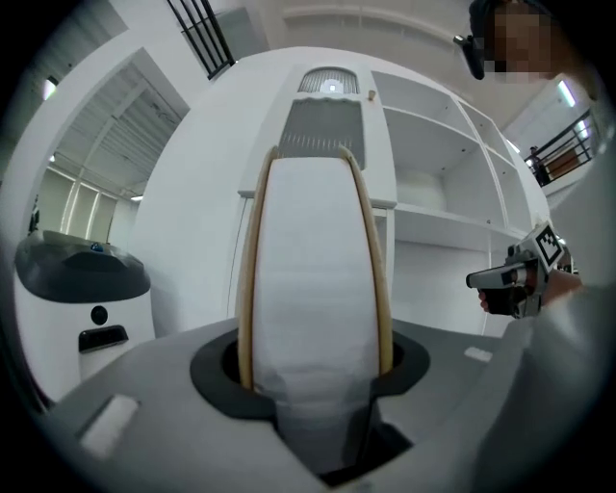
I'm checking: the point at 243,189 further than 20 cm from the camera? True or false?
true
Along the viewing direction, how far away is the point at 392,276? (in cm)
22.3 cm
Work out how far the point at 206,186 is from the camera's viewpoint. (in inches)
22.1 in
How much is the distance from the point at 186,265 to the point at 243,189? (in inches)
20.4 in
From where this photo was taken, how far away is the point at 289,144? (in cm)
27.1 cm
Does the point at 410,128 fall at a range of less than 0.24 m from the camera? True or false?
false
